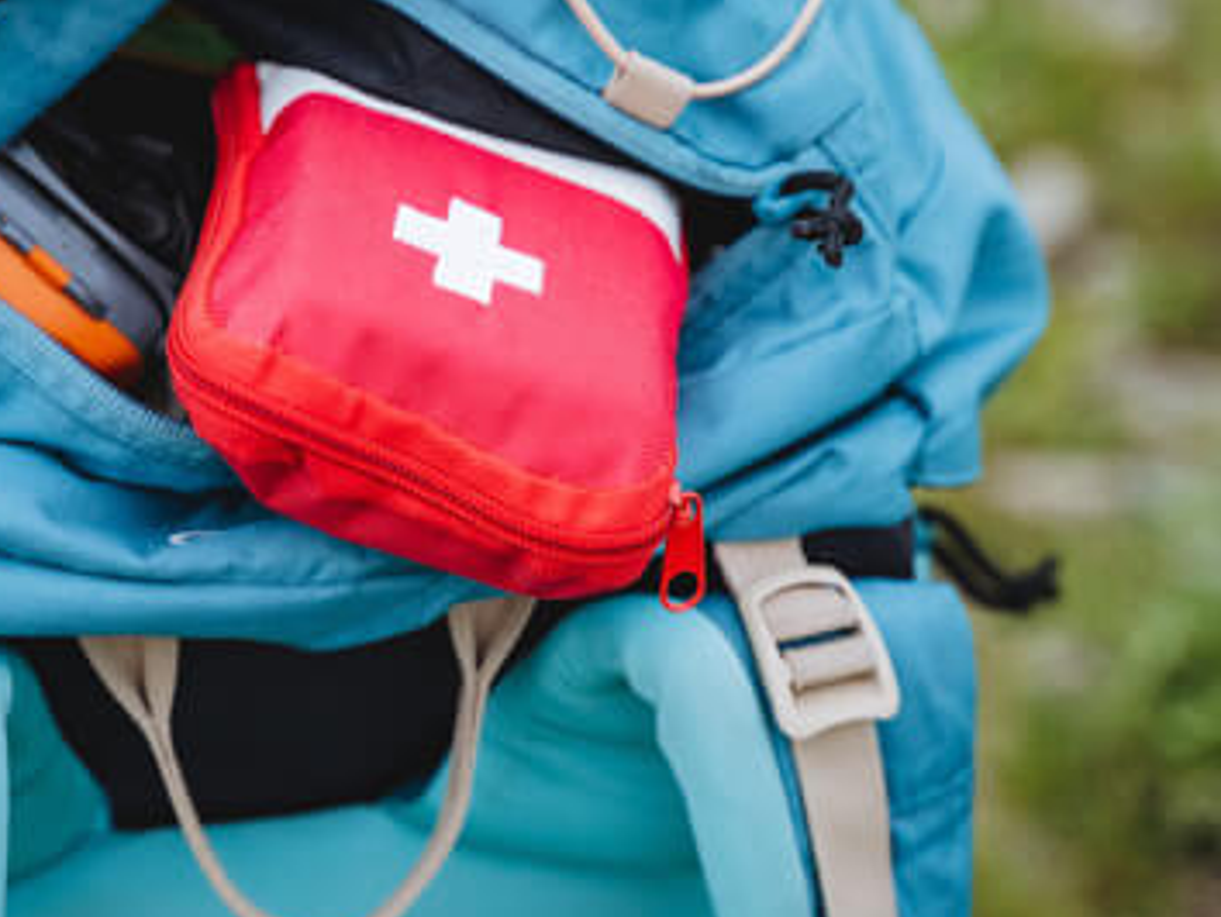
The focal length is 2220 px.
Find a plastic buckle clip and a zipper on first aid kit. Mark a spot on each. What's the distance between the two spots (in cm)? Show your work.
Plastic buckle clip: pixel (819, 653), depth ≈ 59.1 cm
Zipper on first aid kit: pixel (422, 477), depth ≈ 52.3 cm
Gap in the image plane ≈ 11.7 cm
Depth gap = 59.1 - 52.3 = 6.8 cm
Total distance = √(gap in the image plane² + depth gap²) = √(11.7² + 6.8²) = 13.5 cm
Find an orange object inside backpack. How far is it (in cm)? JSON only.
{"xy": [32, 287], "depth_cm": 58.0}
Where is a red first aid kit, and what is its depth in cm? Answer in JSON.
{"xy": [443, 339], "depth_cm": 52.6}
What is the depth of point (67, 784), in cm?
61.0
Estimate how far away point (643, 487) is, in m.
0.53
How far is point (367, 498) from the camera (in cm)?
53.1
